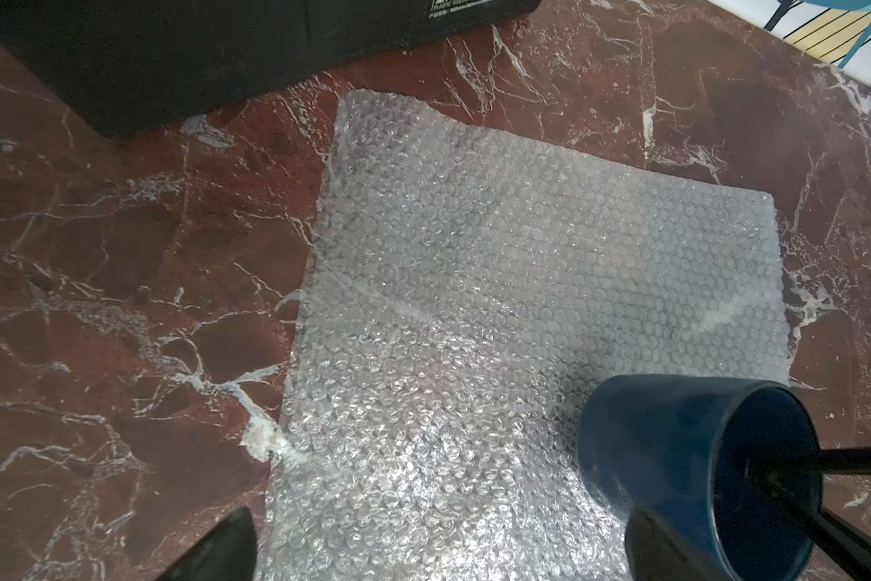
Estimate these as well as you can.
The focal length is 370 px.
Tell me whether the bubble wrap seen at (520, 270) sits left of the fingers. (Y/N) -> N
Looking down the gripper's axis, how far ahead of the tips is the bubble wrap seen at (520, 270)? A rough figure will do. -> The bubble wrap seen at (520, 270) is 8 in ahead.
